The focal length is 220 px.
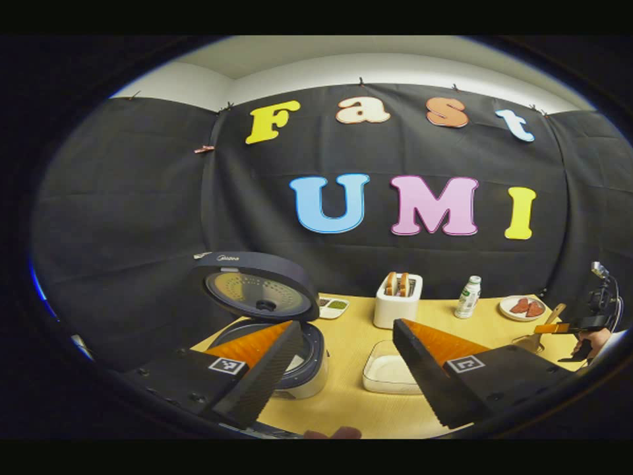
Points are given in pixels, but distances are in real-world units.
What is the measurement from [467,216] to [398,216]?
0.28 m

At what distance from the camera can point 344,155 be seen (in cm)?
77.5

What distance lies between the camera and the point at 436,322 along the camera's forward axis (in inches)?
22.39

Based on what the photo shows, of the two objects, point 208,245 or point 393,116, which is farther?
point 208,245

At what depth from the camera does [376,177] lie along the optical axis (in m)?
0.76

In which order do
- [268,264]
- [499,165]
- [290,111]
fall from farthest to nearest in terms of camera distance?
[290,111], [499,165], [268,264]

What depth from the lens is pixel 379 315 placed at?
0.59 m

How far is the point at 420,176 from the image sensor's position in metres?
0.69

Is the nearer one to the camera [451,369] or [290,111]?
[451,369]

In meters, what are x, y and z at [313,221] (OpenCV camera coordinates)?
(-0.013, -0.077, 0.878)

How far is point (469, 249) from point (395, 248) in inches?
12.49

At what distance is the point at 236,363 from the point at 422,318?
719 millimetres

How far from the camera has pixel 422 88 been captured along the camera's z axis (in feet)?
1.91

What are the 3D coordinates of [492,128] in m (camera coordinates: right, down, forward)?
(0.715, -0.536, 0.533)

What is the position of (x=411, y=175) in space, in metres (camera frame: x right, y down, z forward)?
(0.353, -0.271, 0.702)

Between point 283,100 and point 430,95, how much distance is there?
657 mm

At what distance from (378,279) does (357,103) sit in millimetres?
872

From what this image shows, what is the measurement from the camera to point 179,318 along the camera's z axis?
33.45 inches

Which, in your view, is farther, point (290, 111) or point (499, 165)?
point (290, 111)

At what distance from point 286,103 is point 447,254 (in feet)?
3.43

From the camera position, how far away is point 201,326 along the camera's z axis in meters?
0.96

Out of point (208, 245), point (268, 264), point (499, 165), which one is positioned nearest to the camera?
point (268, 264)

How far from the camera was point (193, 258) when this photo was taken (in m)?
0.96
